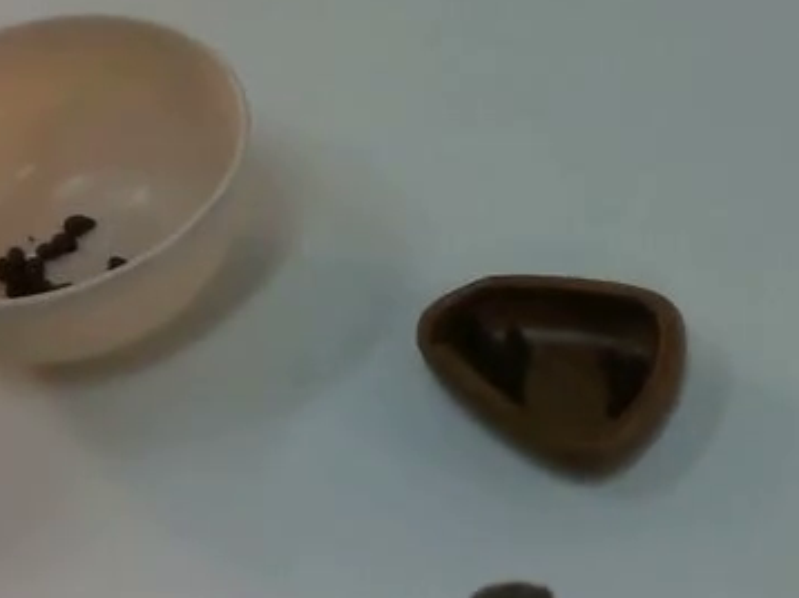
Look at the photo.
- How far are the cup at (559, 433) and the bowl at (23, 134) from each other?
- 25.0 cm
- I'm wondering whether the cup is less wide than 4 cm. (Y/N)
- N
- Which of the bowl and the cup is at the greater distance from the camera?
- The bowl
